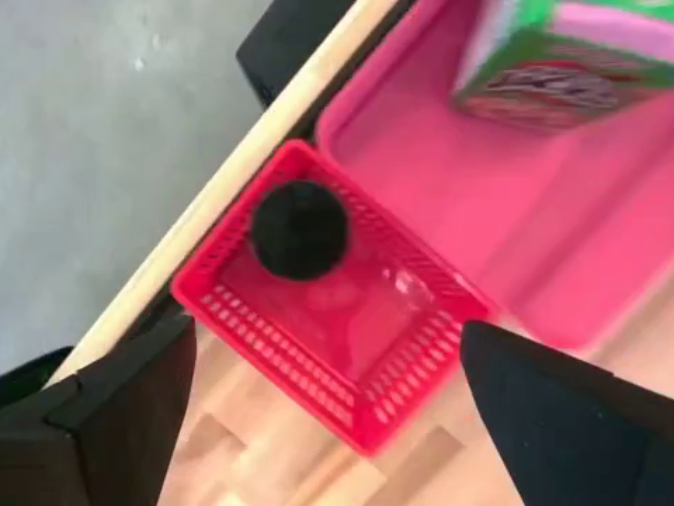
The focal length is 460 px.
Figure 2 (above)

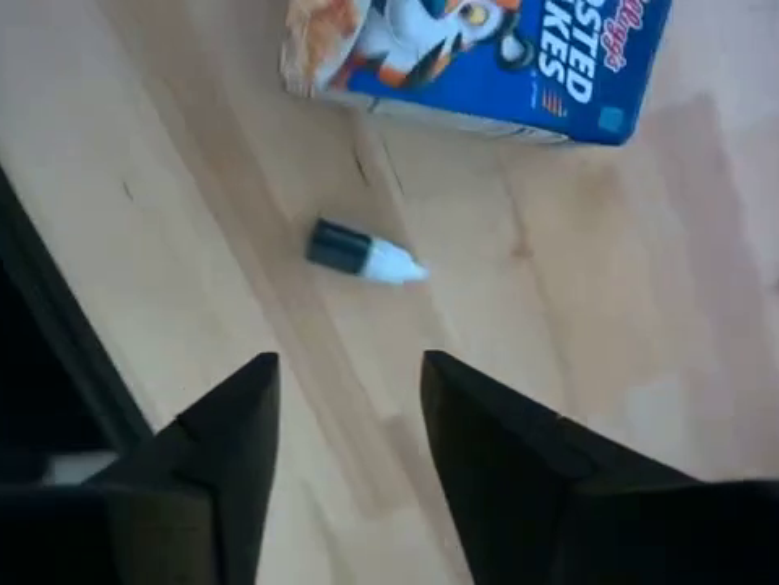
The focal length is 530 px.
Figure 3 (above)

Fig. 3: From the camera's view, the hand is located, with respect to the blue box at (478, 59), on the left.
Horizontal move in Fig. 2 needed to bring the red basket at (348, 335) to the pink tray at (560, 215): right.
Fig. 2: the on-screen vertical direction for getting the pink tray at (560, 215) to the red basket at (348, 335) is down
